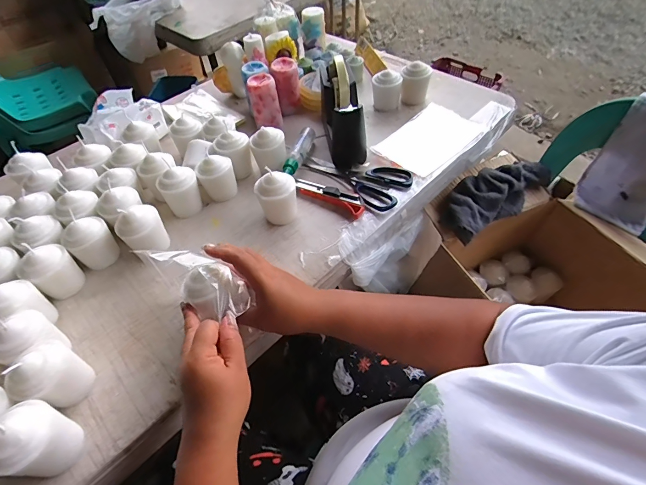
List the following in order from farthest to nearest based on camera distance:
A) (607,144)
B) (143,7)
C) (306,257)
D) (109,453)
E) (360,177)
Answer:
(143,7) > (607,144) > (360,177) > (306,257) > (109,453)

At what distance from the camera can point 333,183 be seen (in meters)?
0.577

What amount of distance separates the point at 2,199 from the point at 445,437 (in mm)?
653

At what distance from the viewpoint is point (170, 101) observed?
2.478 feet

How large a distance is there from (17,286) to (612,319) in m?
0.593

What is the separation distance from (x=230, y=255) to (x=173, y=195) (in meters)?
0.212

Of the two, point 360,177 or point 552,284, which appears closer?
point 360,177

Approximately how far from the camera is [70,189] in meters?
0.520

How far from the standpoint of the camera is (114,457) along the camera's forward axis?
1.161 ft

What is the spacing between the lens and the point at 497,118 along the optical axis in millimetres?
671

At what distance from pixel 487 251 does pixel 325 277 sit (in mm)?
447

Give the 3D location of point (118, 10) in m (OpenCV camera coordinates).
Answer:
(-0.619, -0.703, 1.076)

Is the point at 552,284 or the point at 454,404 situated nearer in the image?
the point at 454,404

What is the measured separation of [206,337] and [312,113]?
53.7 centimetres

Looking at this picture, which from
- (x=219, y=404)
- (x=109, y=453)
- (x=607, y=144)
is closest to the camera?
(x=219, y=404)

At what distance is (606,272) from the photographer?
0.639 m

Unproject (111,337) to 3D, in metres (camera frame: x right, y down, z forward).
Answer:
(-0.258, 0.116, 0.433)

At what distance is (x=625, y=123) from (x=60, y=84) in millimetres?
1906

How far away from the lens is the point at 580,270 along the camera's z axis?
0.688 m

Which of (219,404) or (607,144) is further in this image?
(607,144)

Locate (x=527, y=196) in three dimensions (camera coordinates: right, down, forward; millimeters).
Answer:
(396, -88, 685)

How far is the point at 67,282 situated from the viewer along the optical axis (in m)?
0.461

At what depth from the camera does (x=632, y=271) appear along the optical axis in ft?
1.960
